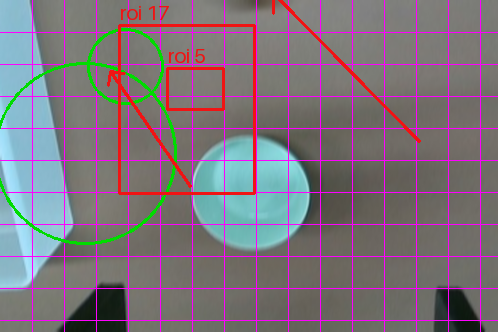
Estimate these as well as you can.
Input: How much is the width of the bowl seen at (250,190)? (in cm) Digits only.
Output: 12.5
